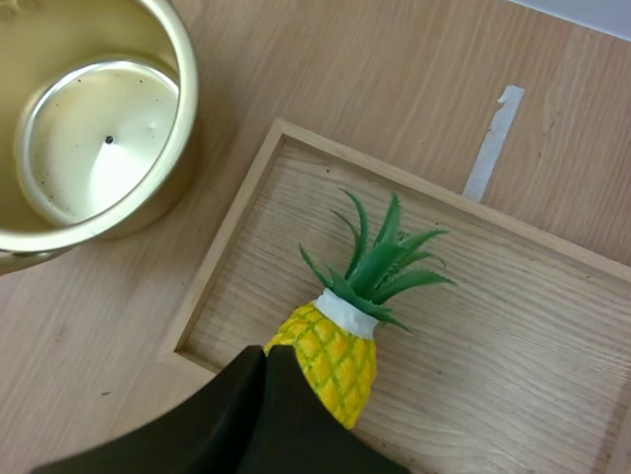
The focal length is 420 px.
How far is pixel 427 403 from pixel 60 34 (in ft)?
1.043

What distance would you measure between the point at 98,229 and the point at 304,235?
11.4cm

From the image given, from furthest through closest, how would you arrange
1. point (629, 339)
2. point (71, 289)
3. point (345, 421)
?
point (71, 289), point (629, 339), point (345, 421)

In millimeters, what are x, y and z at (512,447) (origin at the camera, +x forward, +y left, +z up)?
(232, -110, -118)

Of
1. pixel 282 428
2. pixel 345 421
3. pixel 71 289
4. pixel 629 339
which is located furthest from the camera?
pixel 71 289

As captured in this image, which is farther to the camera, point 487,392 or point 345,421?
point 487,392

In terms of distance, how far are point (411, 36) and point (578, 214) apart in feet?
0.525

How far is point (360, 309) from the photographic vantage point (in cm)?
20.6

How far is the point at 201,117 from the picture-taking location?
29.2 cm

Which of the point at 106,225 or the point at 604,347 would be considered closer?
the point at 106,225

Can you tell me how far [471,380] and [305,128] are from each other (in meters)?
0.188

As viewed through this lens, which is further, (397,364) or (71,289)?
(71,289)

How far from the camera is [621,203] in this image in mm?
260

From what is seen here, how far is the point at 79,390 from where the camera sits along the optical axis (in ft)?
0.865

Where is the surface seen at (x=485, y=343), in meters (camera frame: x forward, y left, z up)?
(0.243, -0.098, -0.062)

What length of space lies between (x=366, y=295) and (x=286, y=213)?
8.4 centimetres

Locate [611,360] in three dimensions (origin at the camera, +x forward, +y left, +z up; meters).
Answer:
(0.235, -0.168, -0.070)

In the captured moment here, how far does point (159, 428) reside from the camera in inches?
2.59

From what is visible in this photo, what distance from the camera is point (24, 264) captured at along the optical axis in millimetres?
214

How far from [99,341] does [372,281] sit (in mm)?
183

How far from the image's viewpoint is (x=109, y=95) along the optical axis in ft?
0.960

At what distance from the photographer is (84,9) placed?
254 mm

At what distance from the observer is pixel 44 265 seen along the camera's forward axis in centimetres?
28.0
